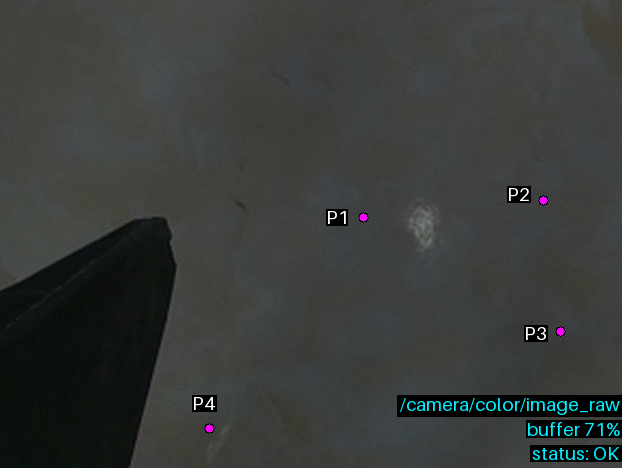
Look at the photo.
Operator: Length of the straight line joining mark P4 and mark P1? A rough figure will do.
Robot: Close to 0.09 m.
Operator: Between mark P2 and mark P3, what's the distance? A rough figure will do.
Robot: Approximately 0.05 m.
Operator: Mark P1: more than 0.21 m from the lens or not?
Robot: Yes
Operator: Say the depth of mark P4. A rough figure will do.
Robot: 0.31 m from the camera.
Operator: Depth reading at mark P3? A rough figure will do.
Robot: I'd say 0.30 m.
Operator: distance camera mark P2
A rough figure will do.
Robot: Roughly 0.30 m from the viewpoint.
